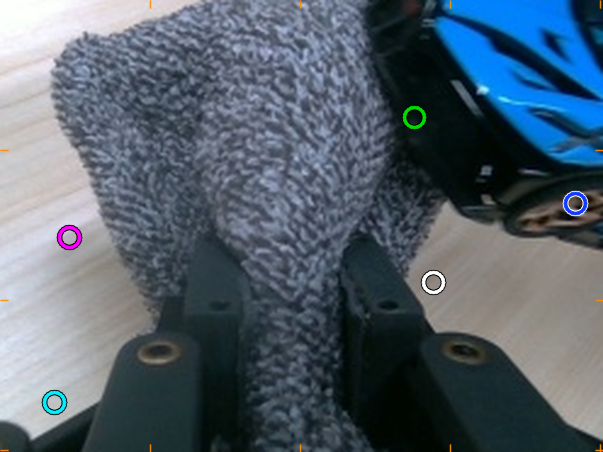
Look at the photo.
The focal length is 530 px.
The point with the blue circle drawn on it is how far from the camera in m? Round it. 0.10
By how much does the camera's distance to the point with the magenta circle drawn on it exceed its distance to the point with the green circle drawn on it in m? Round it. 0.07
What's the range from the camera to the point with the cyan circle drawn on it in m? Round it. 0.14
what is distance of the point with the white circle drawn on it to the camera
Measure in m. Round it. 0.21
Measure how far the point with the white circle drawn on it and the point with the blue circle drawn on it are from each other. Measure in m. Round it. 0.12
